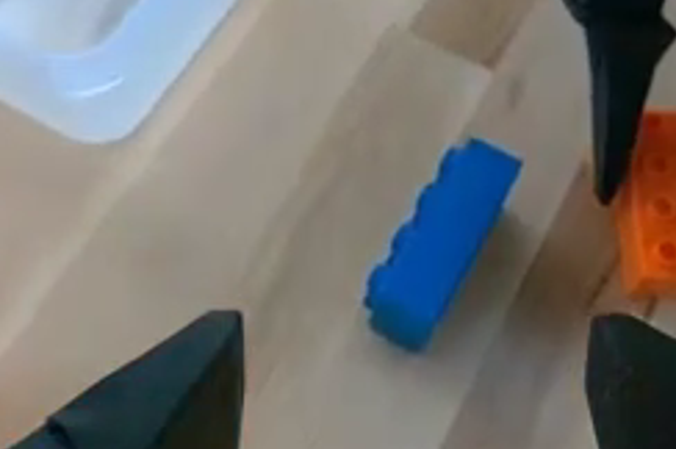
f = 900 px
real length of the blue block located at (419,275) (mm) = 71
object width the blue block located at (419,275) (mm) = 23
